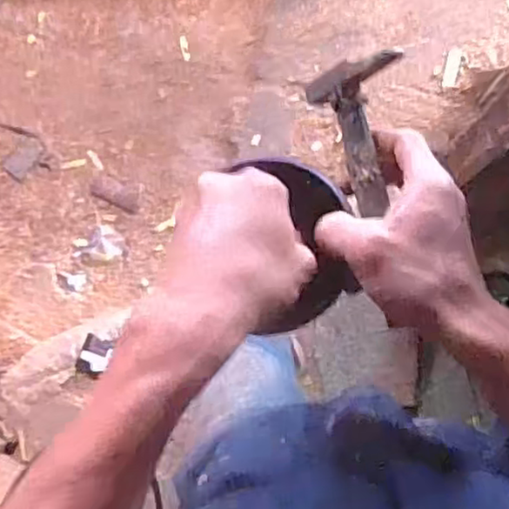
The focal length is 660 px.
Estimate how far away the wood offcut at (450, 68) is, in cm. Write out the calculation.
Edges: (457, 47), (447, 89)
Real span ≈ 10.4 cm
Span in the image = sqrt((457 - 447)^2 + (89 - 47)^2) = 43 px
Distance = focal length * real span / span in the image = 660 * 10.4 / 43 = 159.6 cm
